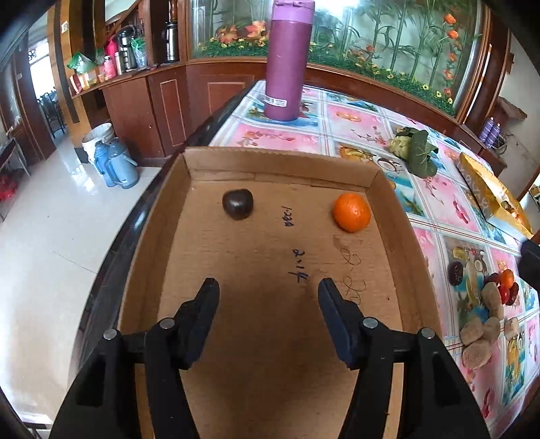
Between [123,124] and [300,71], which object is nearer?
[300,71]

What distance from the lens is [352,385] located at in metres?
0.105

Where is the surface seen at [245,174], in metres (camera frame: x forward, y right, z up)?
(0.204, -0.024, 0.053)

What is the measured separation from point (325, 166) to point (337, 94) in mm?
343

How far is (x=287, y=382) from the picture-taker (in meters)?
0.107

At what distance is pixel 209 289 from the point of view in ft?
0.334

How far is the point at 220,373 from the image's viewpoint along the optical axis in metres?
0.108

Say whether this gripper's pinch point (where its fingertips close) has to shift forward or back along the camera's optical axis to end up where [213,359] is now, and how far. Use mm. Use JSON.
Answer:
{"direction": "back", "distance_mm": 18}

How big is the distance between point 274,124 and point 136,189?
51.53 inches

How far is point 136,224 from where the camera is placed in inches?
6.86

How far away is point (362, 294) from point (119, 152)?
1.450 meters

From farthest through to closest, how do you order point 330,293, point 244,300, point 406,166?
point 406,166, point 244,300, point 330,293

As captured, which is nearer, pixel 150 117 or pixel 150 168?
pixel 150 117

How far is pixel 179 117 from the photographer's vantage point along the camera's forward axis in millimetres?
1125

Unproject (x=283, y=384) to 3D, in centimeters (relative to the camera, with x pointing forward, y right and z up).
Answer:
(10.6, 0.9, -10.2)

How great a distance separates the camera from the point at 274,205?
0.191m

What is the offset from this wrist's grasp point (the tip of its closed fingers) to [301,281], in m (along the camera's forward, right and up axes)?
(0.019, 0.024, -0.005)

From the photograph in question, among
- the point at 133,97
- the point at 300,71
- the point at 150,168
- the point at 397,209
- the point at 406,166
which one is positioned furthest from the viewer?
the point at 150,168

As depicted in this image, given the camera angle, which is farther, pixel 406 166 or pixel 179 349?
pixel 406 166

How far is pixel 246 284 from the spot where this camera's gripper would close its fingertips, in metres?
0.023

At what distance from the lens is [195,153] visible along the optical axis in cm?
18.4

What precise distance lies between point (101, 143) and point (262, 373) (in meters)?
1.602

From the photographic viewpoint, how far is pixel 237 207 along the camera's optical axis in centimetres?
16.9

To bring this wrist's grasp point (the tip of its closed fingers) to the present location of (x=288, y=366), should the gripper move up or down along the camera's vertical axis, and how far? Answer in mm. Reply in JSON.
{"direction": "down", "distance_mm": 57}

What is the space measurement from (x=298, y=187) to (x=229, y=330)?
0.148 metres

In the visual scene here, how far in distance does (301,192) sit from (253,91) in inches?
12.47

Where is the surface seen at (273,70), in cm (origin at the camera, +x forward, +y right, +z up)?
(25.0, 0.7, 23.9)
